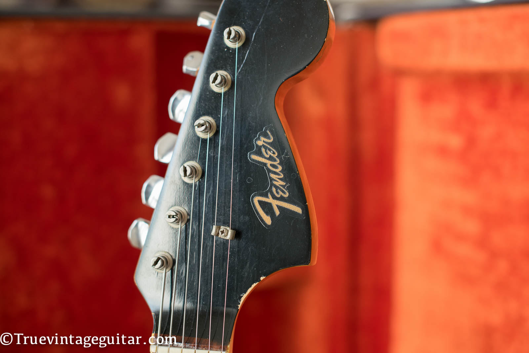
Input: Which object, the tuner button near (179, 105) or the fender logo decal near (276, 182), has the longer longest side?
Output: The fender logo decal
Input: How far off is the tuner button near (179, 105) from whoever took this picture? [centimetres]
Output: About 34.2 centimeters
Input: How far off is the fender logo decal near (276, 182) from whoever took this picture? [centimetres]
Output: About 32.4 centimeters
